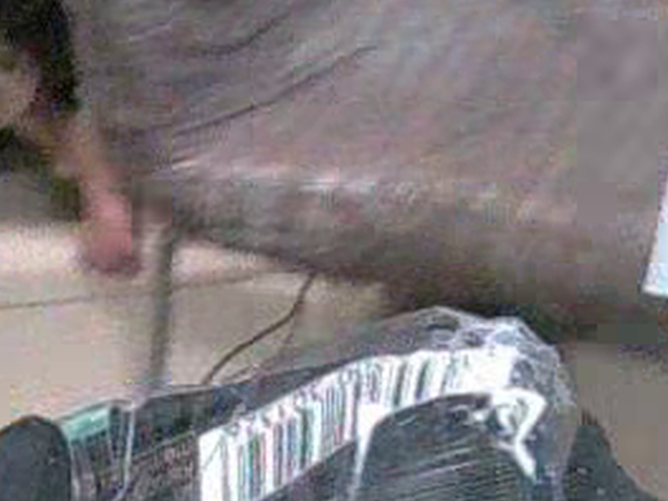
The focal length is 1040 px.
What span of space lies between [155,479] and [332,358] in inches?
0.74

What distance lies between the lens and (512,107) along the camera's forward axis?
0.73 meters

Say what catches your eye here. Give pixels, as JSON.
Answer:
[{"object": "crinkled clear wrapper", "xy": [375, 461]}]

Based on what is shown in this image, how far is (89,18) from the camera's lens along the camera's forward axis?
662 mm

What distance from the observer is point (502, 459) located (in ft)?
0.26

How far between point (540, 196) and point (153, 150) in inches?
10.09

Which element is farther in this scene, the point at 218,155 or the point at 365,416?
the point at 218,155

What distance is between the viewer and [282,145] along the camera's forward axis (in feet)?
2.35

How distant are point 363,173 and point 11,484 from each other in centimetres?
60.7

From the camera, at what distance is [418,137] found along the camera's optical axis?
2.332ft

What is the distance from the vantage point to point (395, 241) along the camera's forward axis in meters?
0.67

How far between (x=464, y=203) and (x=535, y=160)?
61 mm

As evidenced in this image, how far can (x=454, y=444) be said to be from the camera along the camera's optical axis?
0.08 m

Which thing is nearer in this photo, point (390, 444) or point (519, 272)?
point (390, 444)

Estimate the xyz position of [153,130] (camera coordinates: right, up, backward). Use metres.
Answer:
(-0.124, 0.081, -0.708)

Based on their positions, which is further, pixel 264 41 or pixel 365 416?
pixel 264 41

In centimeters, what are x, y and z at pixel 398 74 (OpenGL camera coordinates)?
(4.4, 12.4, -77.7)

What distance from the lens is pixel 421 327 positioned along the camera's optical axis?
0.297 feet
